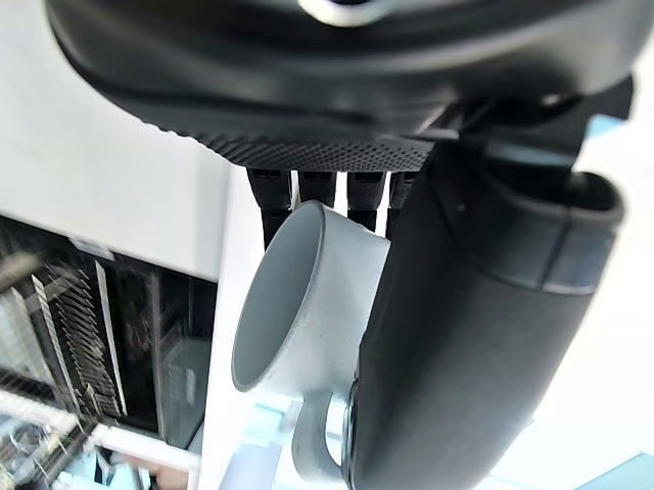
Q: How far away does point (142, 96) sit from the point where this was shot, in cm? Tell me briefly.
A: The distance from the camera to point (142, 96) is 4.7 centimeters.
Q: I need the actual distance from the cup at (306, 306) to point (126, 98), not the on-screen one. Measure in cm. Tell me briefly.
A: As the crow flies, the cup at (306, 306) to point (126, 98) is 6.3 centimeters.
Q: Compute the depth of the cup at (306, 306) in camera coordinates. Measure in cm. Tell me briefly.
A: From where the picture was taken, the cup at (306, 306) is about 9.0 centimeters away.
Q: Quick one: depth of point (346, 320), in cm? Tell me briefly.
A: The distance between the lens and point (346, 320) is 9.5 centimeters.
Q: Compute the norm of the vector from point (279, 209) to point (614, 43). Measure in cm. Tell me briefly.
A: From point (279, 209) to point (614, 43) it is 12.6 centimeters.
